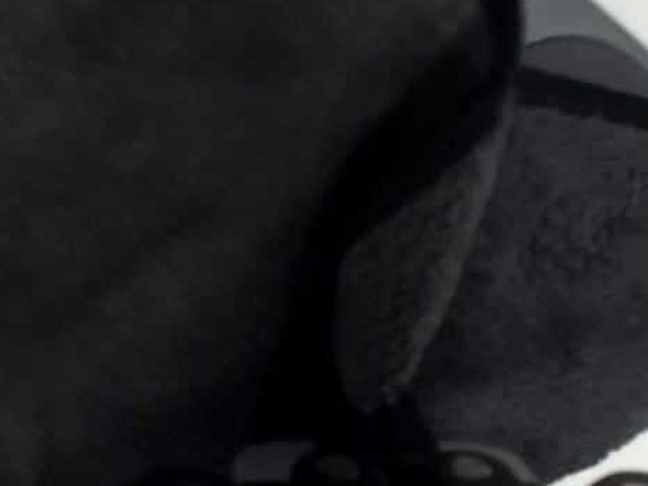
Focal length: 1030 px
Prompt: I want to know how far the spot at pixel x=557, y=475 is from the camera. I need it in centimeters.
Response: about 19.1 cm

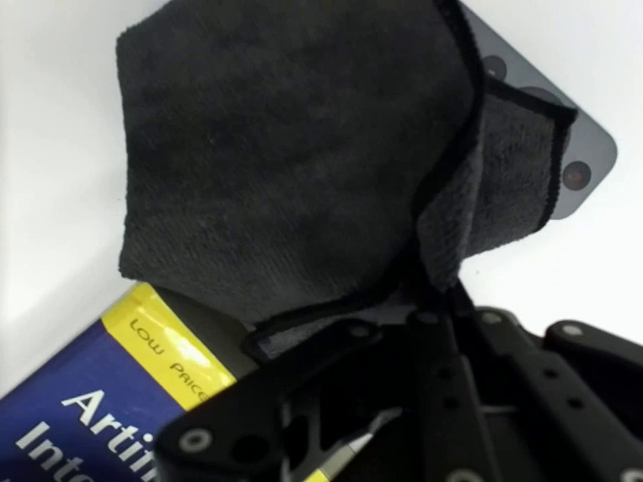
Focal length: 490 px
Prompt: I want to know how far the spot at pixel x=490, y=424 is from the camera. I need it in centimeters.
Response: about 9.0 cm

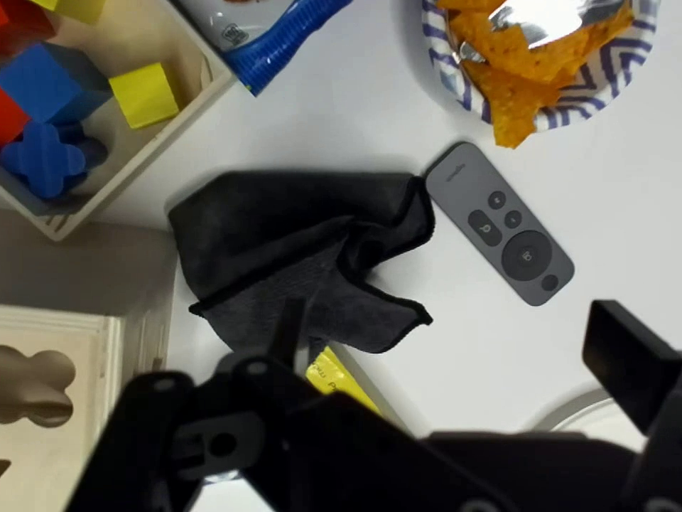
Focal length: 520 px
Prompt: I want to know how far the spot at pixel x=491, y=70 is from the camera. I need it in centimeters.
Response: about 33.6 cm

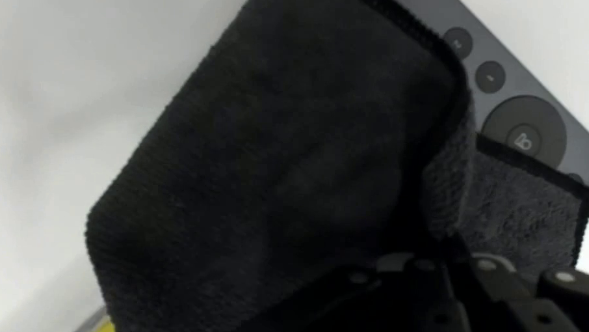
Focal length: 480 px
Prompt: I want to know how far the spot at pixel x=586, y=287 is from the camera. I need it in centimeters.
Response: about 10.8 cm

